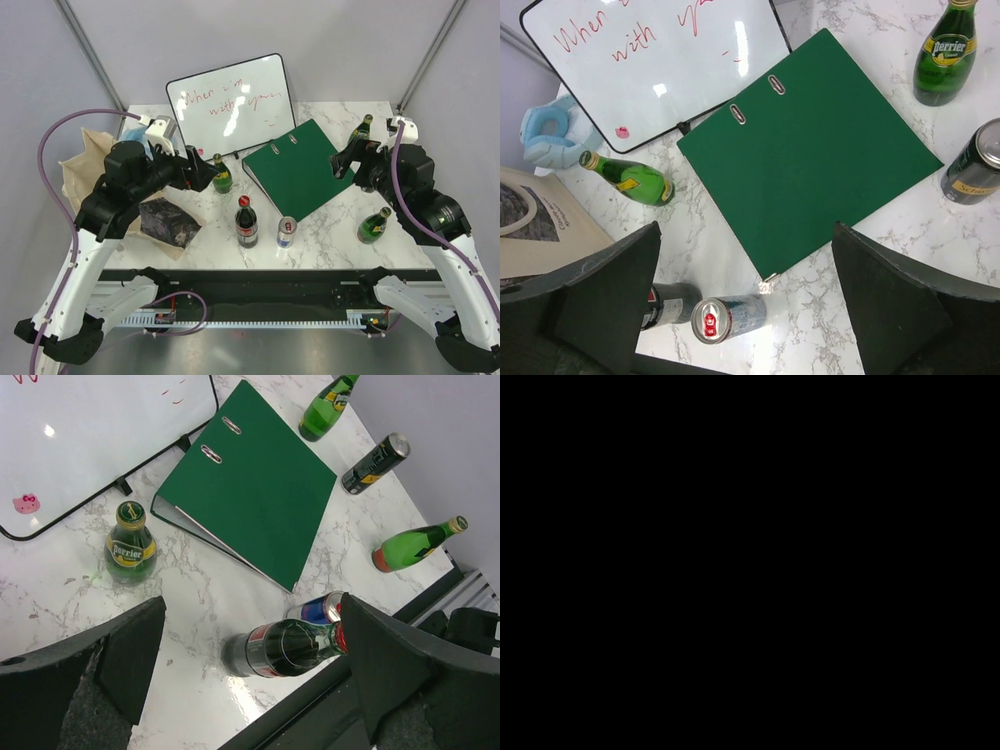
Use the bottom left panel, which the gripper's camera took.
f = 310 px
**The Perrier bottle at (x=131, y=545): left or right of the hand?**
left

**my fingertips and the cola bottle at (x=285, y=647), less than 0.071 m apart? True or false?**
false

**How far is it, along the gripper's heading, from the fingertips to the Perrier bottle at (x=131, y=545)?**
roughly 15.4 cm

